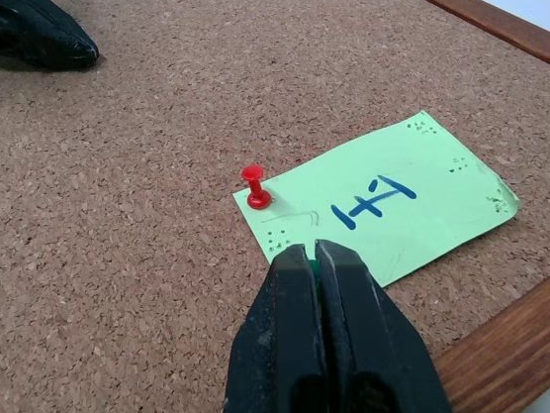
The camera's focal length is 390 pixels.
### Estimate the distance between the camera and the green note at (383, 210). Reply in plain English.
Estimated at 12.1 cm.

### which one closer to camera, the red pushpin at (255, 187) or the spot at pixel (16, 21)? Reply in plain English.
The nearer one is the red pushpin at (255, 187).

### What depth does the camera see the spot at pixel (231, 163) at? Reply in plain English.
Roughly 13.7 cm from the viewpoint.

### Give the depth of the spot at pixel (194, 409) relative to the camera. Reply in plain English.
8.9 cm.

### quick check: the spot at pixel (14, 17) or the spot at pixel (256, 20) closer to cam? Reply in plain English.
the spot at pixel (14, 17)

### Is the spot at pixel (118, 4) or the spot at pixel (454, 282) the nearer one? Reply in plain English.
Pretty sure it's the spot at pixel (454, 282).

